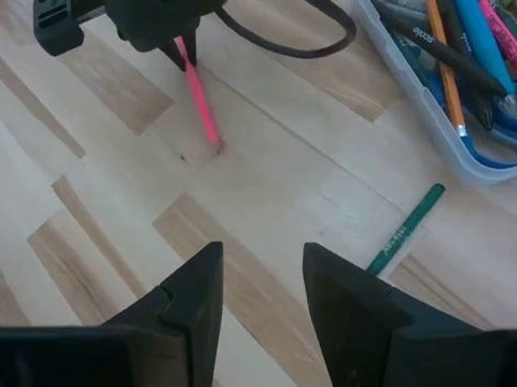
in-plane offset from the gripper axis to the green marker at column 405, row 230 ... 10.8 cm right, then 5.0 cm down
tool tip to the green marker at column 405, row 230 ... 16.8 cm
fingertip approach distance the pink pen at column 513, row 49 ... 16.6 cm
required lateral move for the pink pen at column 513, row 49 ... Right
